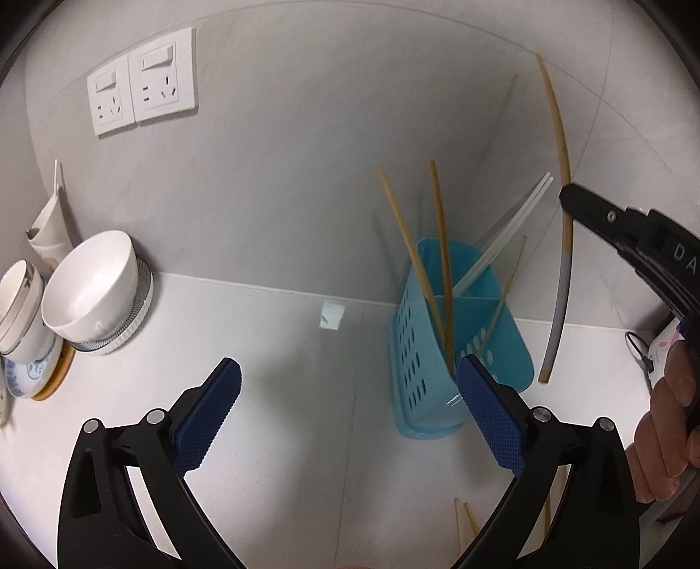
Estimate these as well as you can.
Input: distance camera the desk at column 285, row 394
Report lengths in cm. No need to be exact. Format: JSON
Output: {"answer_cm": 26}
Input: Is it the case that the point at column 298, row 279 lies farther from the camera than the point at column 260, row 354? Format: JSON
Output: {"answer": true}
Input: Between the desk at column 285, row 394 and the point at column 268, row 204, what's the distance? Report lengths in cm. No need to be exact. Format: JSON
Output: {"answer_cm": 20}
Input: Looking at this photo, what's the depth of the point at column 511, row 93? Report lengths in cm. No need to be exact. Format: JSON
Output: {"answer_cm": 15}
Input: Am I right that the point at column 324, row 458 is closer to the camera than the point at column 268, row 204, or not? Format: JSON
Output: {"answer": true}
Input: Of the point at column 201, row 313 and the point at column 362, row 201, which lies nearer to the camera? Format: JSON
Output: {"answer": "point at column 362, row 201"}
Input: How much is the distance from the point at column 362, row 201 to the point at column 298, row 279? Report lengths in cm. No need to be exact. Format: JSON
Output: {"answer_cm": 14}
Input: If you measured straight from the point at column 201, row 313 to the point at column 511, row 93 with a ruler, what would you get? Report lengths in cm. No need to be exact. Format: JSON
Output: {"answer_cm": 42}
